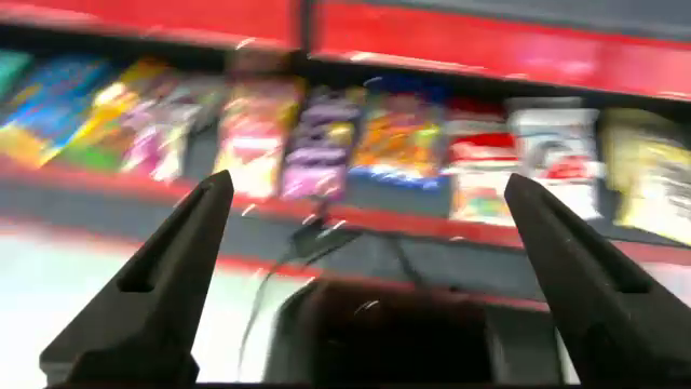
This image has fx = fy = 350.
> How far is point column 327, row 26 from me, looking through this camera in cm? Answer in JSON.
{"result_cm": 27.7}
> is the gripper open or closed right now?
it's open
> Now determine: point column 272, row 21 or the pouches at column 323, row 136, which is farther from the camera? Answer in JSON.
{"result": "pouches at column 323, row 136"}
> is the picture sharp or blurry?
it's pretty blurry, especially the shelf and the packets on it.
> Does point column 110, row 67 fall at a range of less than 30cm from the camera? Answer in JSON.
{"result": false}
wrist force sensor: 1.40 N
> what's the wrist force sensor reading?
the wrist force sensor reads 1.40 N.
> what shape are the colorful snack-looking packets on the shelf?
they look roughly rectangular, like flat upright bags.
